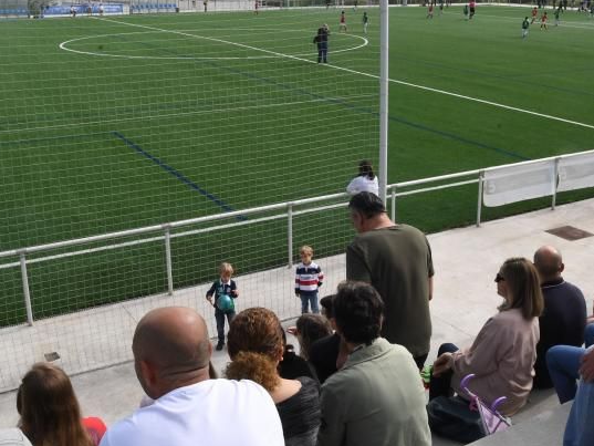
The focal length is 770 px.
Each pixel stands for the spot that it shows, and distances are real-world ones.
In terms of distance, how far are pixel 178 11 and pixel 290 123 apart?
27.9 feet

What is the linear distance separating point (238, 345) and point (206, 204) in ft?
30.7

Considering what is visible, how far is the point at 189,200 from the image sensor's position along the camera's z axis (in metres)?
13.0

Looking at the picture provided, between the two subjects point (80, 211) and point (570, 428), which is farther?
point (80, 211)

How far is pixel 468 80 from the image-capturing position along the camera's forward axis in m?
26.1

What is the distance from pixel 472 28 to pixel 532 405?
1742 inches

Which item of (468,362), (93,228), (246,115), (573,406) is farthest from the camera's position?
(246,115)

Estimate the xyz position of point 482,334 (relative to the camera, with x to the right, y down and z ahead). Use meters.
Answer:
(1.20, 0.72, 4.92)

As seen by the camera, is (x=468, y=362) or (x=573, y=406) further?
(x=468, y=362)

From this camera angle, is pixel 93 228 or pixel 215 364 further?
pixel 93 228

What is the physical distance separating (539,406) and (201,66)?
23.7 metres

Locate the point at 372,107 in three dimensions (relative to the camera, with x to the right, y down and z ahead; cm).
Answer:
(199, -305, 2010)

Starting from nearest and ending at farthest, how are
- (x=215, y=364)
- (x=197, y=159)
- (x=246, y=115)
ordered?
(x=215, y=364) < (x=197, y=159) < (x=246, y=115)

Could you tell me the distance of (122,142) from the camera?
56.0ft

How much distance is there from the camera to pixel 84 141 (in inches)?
679

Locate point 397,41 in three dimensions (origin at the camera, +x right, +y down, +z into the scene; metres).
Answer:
(5.04, -9.07, 37.82)

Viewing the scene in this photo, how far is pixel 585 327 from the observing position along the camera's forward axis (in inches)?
215

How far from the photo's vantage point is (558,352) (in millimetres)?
4801

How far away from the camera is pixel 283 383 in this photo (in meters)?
3.21

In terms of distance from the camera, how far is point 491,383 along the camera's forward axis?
4921 mm

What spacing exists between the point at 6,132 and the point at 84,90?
524 centimetres

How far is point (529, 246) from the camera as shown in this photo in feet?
34.0

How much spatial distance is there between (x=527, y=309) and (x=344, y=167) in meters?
10.2
